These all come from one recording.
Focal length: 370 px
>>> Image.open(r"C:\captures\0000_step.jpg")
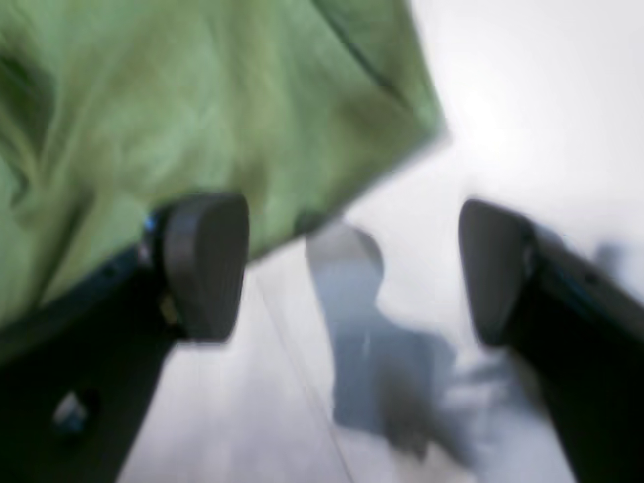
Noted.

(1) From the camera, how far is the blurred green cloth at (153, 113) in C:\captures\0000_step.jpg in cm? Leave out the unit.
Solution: 19.9
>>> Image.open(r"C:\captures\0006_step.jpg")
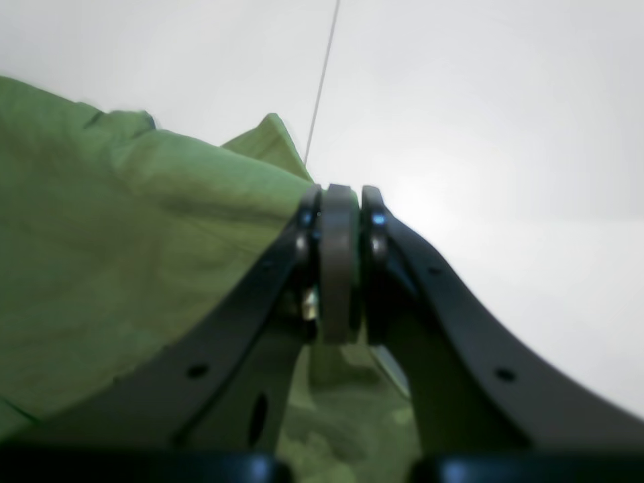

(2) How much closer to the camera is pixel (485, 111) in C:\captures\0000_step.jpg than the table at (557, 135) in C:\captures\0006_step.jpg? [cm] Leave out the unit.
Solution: 7.5
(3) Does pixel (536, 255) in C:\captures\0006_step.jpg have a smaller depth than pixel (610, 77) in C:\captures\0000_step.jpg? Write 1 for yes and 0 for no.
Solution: 0
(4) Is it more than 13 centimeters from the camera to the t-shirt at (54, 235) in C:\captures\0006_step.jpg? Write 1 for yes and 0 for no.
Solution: 1
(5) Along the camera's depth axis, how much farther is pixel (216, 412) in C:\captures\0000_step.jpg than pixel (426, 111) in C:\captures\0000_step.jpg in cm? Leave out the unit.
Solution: 8.6
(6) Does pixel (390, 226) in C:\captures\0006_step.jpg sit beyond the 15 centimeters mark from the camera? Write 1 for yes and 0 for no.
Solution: 0
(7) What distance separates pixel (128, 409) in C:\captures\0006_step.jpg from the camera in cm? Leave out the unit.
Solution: 5.1
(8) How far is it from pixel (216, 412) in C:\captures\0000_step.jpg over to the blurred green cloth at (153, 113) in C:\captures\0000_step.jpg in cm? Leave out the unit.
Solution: 16.7
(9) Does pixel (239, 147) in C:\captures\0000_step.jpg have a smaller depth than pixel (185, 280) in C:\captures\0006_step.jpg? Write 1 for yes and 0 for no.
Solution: 1
